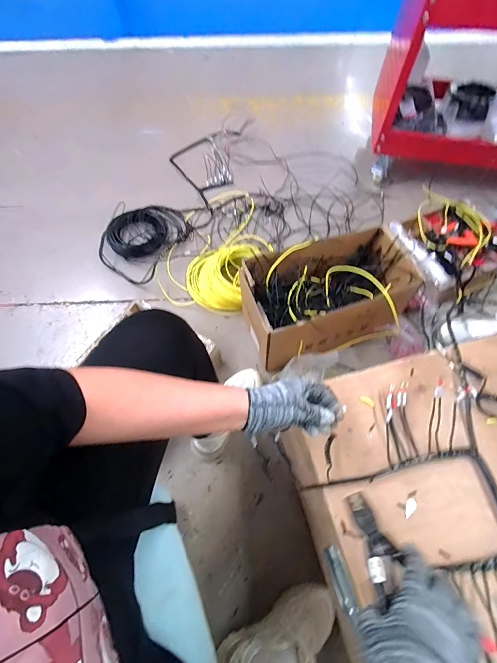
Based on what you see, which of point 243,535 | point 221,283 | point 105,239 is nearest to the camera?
point 243,535

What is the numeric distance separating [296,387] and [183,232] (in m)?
0.812

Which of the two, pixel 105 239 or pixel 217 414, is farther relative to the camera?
pixel 105 239

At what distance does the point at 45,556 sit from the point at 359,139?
5.633 ft

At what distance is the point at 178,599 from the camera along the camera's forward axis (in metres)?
0.486

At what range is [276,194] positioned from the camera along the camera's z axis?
1188 millimetres

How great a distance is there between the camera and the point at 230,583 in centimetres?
69.4

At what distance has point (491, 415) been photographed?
549 millimetres

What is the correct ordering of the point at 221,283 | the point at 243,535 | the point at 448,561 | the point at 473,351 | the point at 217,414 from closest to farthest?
the point at 217,414
the point at 448,561
the point at 473,351
the point at 243,535
the point at 221,283

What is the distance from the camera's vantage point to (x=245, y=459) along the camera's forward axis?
80.0 cm

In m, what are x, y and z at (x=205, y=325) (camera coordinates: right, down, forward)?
(-0.129, -0.018, 0.967)

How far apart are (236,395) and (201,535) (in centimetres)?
49.5

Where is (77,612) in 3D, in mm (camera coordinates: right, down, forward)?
(-114, 187, 216)

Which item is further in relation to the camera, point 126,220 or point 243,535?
point 126,220

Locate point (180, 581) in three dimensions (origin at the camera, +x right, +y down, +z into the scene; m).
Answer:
(-0.105, 0.389, 0.506)

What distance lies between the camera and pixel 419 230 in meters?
0.998

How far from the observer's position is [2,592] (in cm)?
18.9

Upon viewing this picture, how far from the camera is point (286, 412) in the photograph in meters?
0.415

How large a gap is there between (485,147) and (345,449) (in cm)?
115.1

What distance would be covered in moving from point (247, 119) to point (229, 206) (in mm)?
453

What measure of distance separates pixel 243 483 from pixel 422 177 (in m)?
1.175

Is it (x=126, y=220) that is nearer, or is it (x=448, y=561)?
(x=448, y=561)

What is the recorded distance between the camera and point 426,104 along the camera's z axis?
3.617ft
